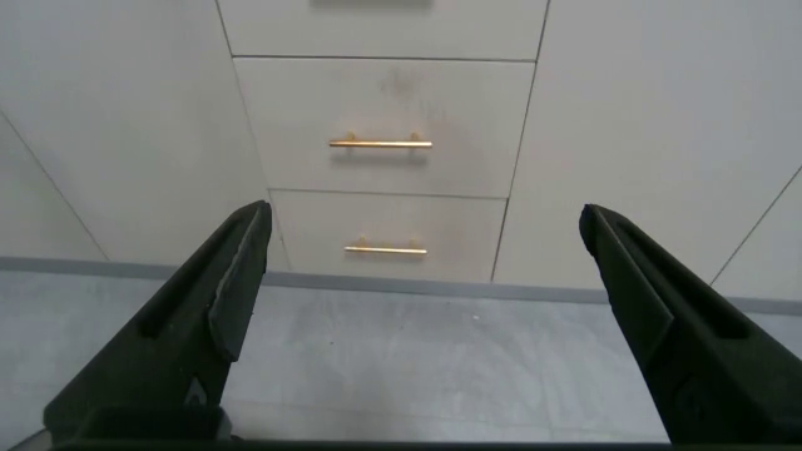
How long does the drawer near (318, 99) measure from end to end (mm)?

393 millimeters.

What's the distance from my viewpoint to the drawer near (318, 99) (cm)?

57.4 centimeters.

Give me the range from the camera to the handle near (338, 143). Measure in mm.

594 millimeters.

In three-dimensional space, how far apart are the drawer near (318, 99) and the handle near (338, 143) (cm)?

6.6 centimeters.

